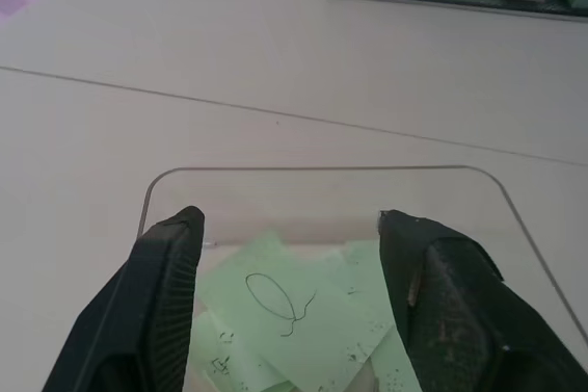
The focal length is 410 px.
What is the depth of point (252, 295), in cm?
18.4
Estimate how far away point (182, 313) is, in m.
0.075
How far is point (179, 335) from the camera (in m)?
0.073
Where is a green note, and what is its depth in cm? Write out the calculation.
Position in the image: (287, 311)
Endpoints: (222, 262), (360, 368)
Apparent span = √((360 - 222)² + (368 - 262)²) = 174 px
True span ≈ 7.6 cm
Depth = focal length · true span / apparent span = 410 · 7.6 / 174 = 17.9 cm
